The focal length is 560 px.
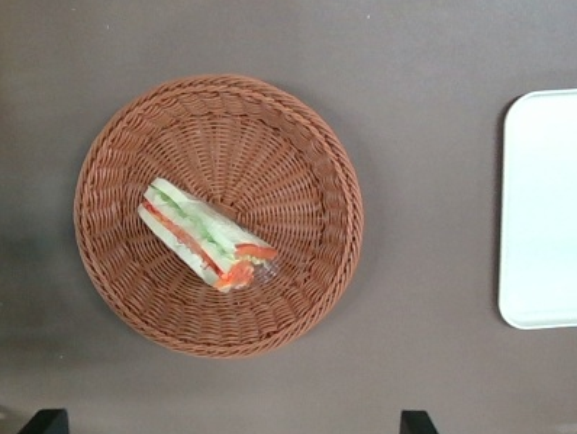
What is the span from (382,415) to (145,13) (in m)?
0.528

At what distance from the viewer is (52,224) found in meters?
0.623

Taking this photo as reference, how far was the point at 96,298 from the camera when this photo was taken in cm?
64.2

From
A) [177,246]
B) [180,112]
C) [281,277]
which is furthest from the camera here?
[281,277]

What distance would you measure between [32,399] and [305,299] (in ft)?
1.188

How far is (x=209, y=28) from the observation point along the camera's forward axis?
22.83 inches

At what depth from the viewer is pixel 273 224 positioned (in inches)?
24.00

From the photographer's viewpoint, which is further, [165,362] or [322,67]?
[165,362]

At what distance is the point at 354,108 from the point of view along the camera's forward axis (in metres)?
0.598

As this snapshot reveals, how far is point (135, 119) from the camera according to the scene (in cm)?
55.3

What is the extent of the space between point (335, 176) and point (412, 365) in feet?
0.843

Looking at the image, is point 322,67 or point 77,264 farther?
point 77,264

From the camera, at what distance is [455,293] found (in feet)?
2.111

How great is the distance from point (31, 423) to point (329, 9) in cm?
52.4

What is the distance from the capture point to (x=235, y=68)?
1.933 ft

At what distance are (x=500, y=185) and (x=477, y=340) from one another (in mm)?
184

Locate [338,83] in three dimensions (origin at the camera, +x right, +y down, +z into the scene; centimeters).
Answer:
(5.2, -13.8, 59.2)

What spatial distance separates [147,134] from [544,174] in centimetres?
42.5

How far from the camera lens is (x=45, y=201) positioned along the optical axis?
24.30 inches

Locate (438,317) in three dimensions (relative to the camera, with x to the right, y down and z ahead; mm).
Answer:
(173, 116, 649)

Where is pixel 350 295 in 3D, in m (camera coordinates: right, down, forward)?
(0.070, 0.090, 0.643)

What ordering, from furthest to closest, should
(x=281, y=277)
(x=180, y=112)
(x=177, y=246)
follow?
(x=281, y=277) → (x=180, y=112) → (x=177, y=246)
